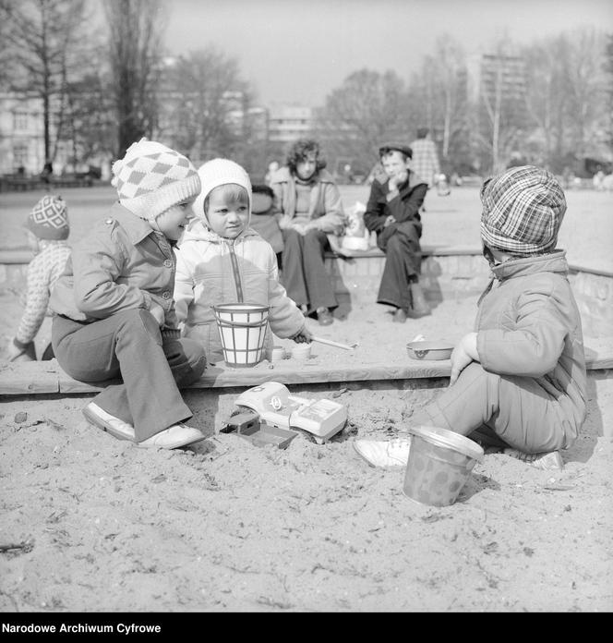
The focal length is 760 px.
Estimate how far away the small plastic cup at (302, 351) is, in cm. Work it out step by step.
Edges: (291, 352), (311, 351)
Physical size ≈ 9.2 cm
Size in the image = sqrt((311 - 291)^2 + (352 - 351)^2) = 20 px
Distance = focal length * physical size / size in the image = 760 * 9.2 / 20 = 349.6 cm
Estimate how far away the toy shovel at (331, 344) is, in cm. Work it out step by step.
Edges: (311, 338), (355, 348)
Physical size ≈ 21.5 cm
Size in the image = sqrt((355 - 311)^2 + (348 - 338)^2) = 45 px
Distance = focal length * physical size / size in the image = 760 * 21.5 / 45 = 363.1 cm
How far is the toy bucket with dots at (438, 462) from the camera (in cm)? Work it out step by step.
Edges: (407, 456), (483, 456)
Physical size ≈ 22.9 cm
Size in the image = 483 - 407 = 76 px
Distance = focal length * physical size / size in the image = 760 * 22.9 / 76 = 229.0 cm
